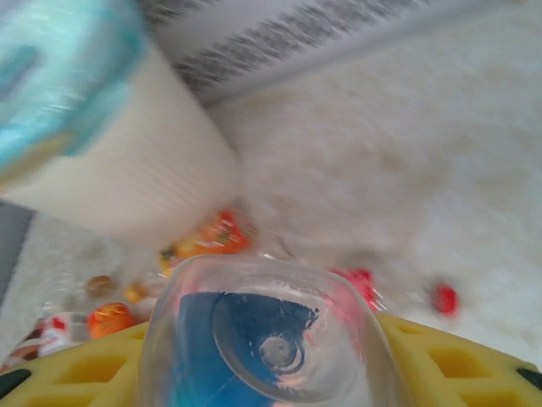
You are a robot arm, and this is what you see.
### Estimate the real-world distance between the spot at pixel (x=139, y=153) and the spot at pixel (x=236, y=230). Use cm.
15.3 centimeters

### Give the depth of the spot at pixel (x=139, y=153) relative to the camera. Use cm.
34.5 centimeters

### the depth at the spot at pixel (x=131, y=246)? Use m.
0.578 meters

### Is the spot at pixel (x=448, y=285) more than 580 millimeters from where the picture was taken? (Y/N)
N

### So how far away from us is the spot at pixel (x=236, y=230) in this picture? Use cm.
43.2 centimeters

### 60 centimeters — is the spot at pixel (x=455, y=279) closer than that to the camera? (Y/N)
Y

